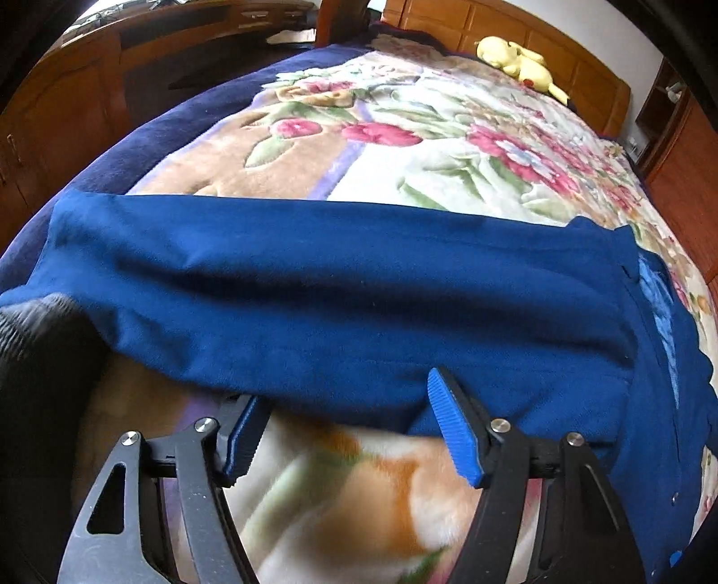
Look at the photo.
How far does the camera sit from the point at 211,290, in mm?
111 millimeters
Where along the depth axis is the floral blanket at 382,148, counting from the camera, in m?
0.206 meters
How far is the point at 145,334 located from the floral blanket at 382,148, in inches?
8.4 inches
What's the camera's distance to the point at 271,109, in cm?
22.5 centimeters
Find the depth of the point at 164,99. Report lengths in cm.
51.5 centimeters
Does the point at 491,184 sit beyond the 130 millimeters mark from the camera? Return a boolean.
true
